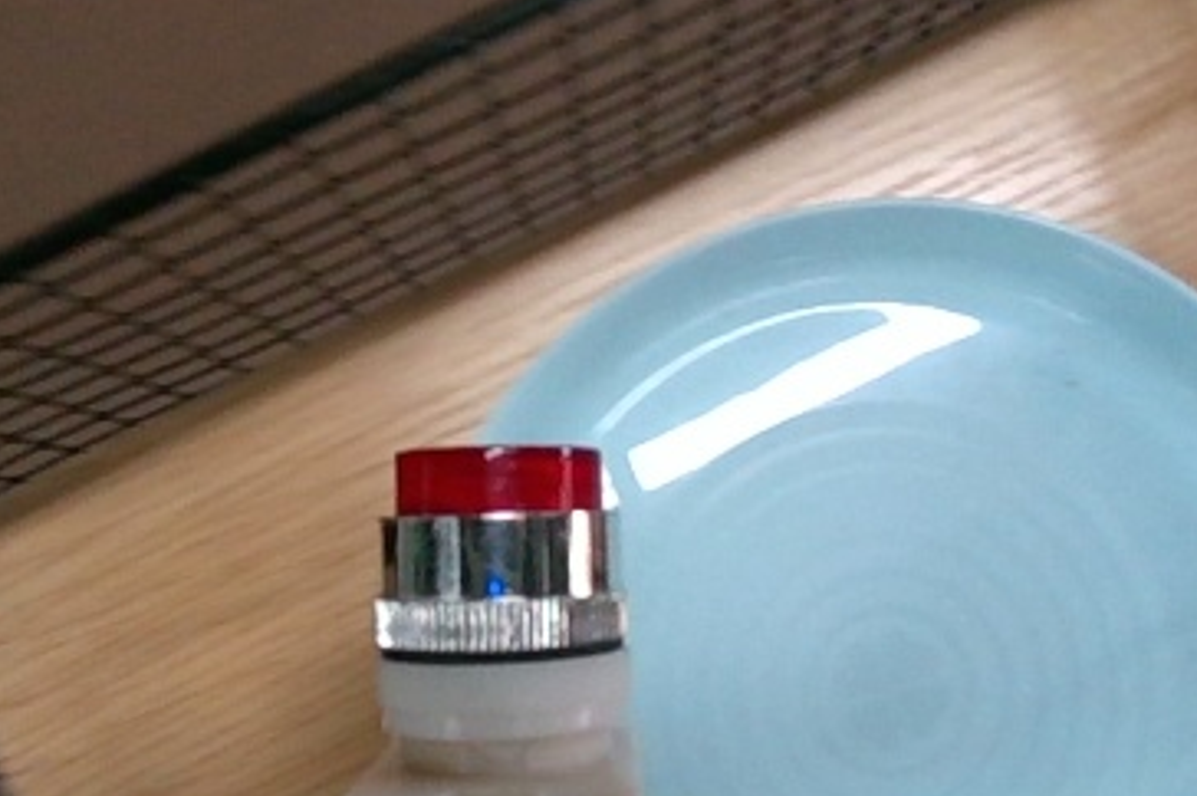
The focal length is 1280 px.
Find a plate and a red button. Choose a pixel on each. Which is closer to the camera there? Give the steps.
Plate: at (1021, 626), depth ≈ 24.5 cm
Red button: at (471, 478), depth ≈ 12.4 cm
Compare the depths: 12.4 < 24.5
Closer: red button
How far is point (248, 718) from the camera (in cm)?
24.2
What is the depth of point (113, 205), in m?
0.158
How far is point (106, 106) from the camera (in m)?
0.415
